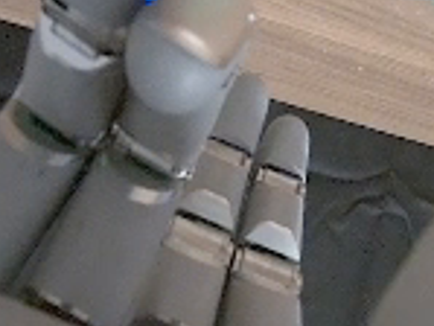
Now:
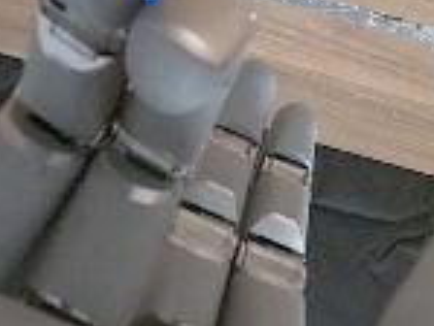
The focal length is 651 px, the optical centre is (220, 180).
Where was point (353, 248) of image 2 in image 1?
[316, 210]
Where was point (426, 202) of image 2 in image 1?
[386, 160]
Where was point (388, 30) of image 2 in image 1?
out of view
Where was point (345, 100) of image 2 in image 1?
[307, 53]
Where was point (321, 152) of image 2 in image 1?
[282, 110]
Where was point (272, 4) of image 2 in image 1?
out of view
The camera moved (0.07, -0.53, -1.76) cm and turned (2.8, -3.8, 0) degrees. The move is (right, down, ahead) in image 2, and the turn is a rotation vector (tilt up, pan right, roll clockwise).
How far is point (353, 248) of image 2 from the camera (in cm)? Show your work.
Same point in image 1: (316, 210)
Lens distortion: small, but non-square pixels can throw off triangulation
Depth by eye ≈ 57.8 cm
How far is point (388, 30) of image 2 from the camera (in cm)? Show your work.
Same point in image 1: out of view, so can't triangulate
Depth by eye ≈ 34.8 cm
